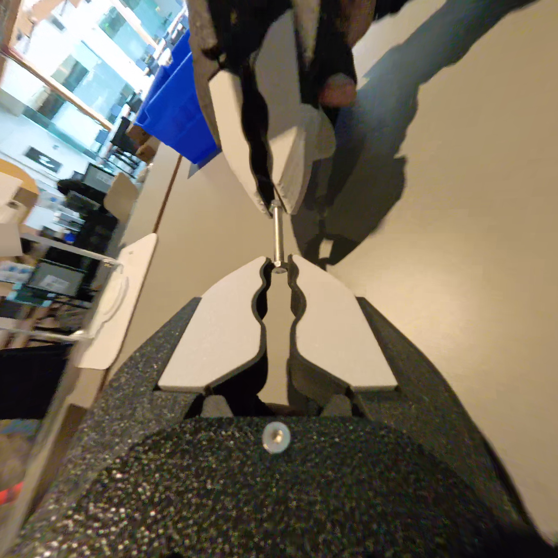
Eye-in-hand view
In this image, the depth of pixel (x=402, y=137) is roughly 18.3 cm.
From the look of it, the slim silver metal bolt near (x=277, y=235) is 13.9 cm from the camera.
The range from the camera to the beige table near (x=452, y=271) is 12.8 cm.
